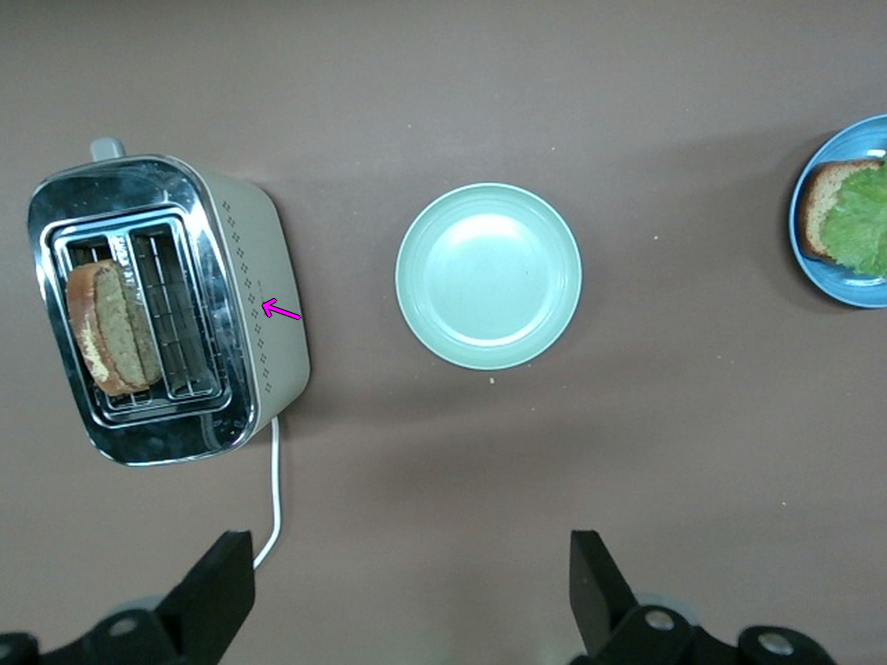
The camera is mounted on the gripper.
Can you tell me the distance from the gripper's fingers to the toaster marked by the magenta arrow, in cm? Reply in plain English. Around 36.9 cm to the toaster marked by the magenta arrow.
